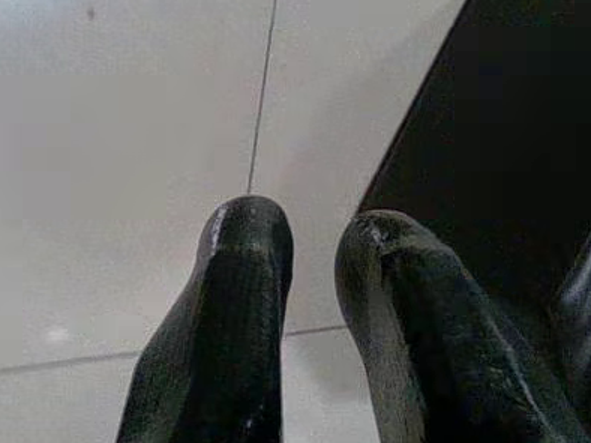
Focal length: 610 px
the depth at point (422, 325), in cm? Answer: 7.0 cm.
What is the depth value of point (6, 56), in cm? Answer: 49.8 cm.
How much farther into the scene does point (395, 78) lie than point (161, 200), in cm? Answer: 10.4 cm.
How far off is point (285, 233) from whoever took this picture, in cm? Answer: 8.7 cm.
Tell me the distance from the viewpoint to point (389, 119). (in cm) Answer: 73.0 cm.
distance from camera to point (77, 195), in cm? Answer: 56.7 cm.
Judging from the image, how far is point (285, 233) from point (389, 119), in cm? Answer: 66.4 cm.
